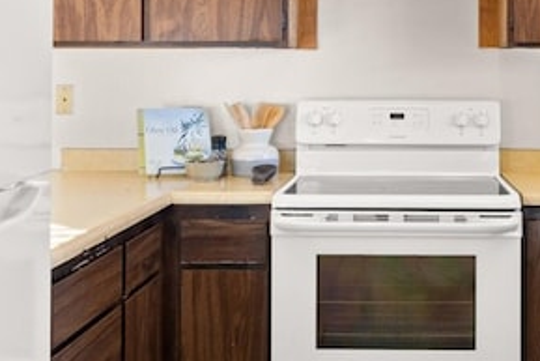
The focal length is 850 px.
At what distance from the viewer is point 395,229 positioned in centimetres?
248

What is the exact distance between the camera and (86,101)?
3.26m

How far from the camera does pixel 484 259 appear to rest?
2451 millimetres

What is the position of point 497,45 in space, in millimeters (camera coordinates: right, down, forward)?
(827, -488, 2992)

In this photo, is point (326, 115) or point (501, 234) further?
point (326, 115)

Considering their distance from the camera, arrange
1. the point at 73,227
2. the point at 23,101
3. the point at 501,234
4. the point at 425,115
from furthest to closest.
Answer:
the point at 425,115
the point at 501,234
the point at 73,227
the point at 23,101

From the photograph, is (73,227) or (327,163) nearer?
(73,227)

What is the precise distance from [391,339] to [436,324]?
0.14 meters

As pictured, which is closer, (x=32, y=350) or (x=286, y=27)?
(x=32, y=350)

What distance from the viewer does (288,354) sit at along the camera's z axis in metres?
2.56

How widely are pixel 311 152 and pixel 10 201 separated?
1.96 meters

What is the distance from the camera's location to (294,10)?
2843 millimetres

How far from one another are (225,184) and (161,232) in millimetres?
331

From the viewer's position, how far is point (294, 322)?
254cm

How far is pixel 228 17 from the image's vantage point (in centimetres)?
283

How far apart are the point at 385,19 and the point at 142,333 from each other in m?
1.41

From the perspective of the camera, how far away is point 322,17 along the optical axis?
3.09m

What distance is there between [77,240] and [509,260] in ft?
4.12

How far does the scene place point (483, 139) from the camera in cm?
294

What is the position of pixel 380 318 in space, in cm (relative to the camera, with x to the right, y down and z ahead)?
(33, 41, 251)

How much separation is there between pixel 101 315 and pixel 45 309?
848 millimetres

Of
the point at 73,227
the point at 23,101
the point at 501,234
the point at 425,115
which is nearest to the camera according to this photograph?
the point at 23,101

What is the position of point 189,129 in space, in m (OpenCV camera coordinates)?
(-0.28, -0.18, 3.09)
